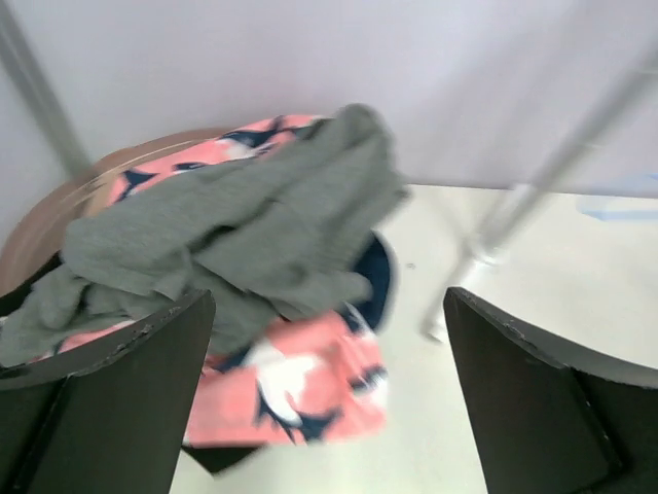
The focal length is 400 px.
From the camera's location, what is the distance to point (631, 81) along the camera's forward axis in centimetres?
38.0

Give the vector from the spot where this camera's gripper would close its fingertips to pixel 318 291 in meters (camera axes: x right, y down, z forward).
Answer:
(-0.005, 0.020, 0.198)

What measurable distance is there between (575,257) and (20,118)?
2.808 ft

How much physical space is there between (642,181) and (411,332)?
53.6cm

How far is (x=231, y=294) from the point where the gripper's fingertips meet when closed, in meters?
0.225

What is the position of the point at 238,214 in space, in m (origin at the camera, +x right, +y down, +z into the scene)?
(-0.075, -0.029, 0.339)

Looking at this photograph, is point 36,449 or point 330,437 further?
point 330,437

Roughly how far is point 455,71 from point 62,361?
581 mm

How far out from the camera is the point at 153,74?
1.850 ft

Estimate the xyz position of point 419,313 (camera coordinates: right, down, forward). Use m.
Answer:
(0.134, 0.093, 0.571)

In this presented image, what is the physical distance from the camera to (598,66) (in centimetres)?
53.0

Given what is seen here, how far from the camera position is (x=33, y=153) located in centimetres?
56.7

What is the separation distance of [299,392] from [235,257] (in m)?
0.142

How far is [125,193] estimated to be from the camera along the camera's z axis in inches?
16.21

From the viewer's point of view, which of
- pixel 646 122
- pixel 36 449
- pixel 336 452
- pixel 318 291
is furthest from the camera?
pixel 646 122

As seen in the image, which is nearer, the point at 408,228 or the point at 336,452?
the point at 336,452

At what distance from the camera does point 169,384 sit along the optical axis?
108 millimetres

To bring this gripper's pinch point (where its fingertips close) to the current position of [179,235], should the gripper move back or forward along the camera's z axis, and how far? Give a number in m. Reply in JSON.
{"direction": "forward", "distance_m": 0.186}

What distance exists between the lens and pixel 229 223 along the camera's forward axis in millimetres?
340

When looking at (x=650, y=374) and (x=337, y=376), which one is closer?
(x=650, y=374)

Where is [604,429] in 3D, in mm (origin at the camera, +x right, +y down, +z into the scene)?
(44, 29, 61)

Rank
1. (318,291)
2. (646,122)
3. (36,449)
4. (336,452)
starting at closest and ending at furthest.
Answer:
1. (36,449)
2. (318,291)
3. (336,452)
4. (646,122)

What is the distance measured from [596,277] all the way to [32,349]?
754 millimetres

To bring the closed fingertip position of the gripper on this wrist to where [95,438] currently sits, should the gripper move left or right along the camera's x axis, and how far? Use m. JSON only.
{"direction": "left", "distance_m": 0.042}

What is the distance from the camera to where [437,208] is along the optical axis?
68.5cm

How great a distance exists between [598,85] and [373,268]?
0.427 m

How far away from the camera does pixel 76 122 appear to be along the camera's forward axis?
0.631 metres
